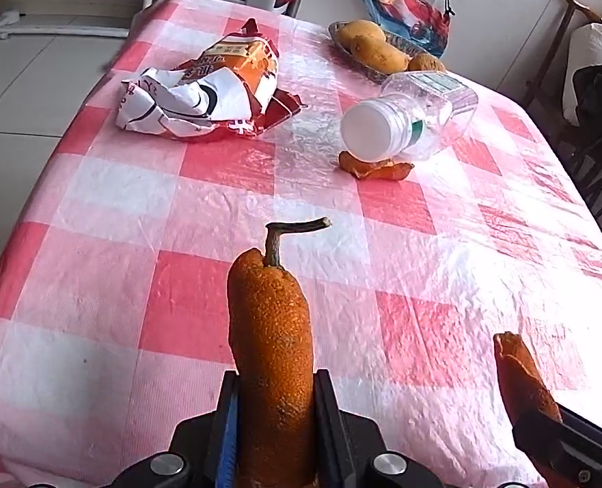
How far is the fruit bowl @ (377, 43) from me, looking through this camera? 39.1 centimetres
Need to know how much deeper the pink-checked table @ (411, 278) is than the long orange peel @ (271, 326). 12.3 centimetres
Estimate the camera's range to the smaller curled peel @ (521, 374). 15.1 centimetres
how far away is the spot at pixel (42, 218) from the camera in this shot 17.7 centimetres
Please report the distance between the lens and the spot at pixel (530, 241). 31.1 centimetres
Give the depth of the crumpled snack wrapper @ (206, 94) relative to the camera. 23.0 centimetres
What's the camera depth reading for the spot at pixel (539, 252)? 30.6 centimetres
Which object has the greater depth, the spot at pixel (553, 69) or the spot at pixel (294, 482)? the spot at pixel (553, 69)
